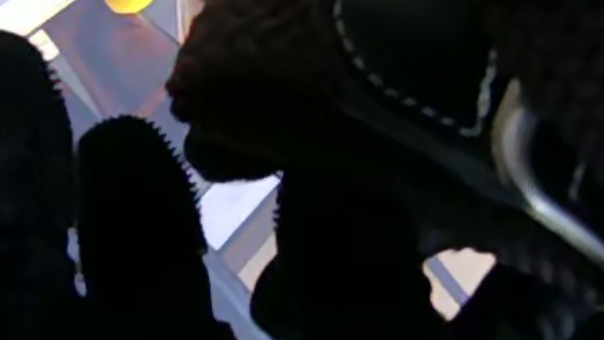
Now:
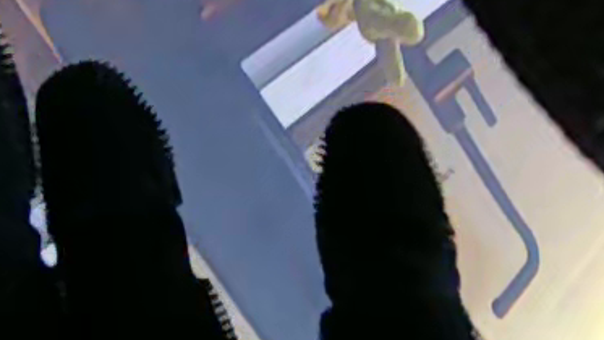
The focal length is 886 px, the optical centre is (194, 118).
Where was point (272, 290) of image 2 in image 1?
out of view
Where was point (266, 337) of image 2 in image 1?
out of view
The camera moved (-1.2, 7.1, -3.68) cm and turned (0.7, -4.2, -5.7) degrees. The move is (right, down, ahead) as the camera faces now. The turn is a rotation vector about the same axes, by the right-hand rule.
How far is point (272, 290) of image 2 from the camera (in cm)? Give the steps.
Match in image 1: out of view, so can't triangulate
Depth ≈ 46.9 cm
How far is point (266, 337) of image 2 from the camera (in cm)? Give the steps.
Match in image 1: out of view, so can't triangulate
Depth ≈ 46.0 cm
